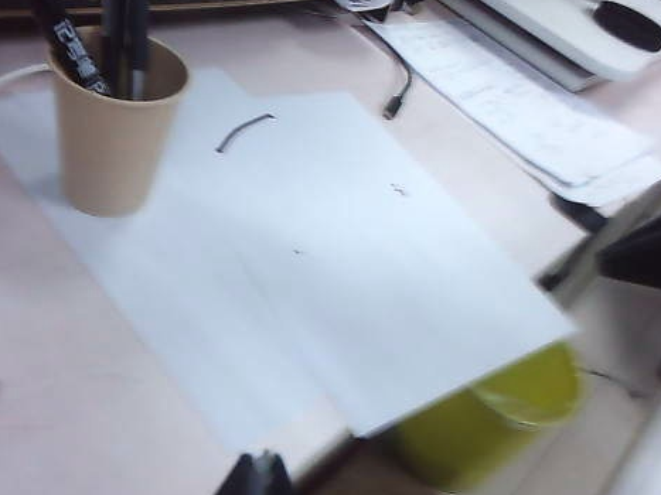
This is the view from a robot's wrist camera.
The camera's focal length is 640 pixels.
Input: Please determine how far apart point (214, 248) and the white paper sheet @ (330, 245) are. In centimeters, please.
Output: 8 cm
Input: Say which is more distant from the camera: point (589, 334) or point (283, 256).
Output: point (589, 334)
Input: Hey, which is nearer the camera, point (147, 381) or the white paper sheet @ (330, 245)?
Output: point (147, 381)
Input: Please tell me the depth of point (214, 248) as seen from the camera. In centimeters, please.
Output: 41 cm
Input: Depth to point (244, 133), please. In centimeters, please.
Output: 51 cm
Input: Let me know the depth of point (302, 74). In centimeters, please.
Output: 60 cm
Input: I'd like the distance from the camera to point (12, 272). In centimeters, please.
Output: 35 cm
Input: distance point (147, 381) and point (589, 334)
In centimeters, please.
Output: 147 cm
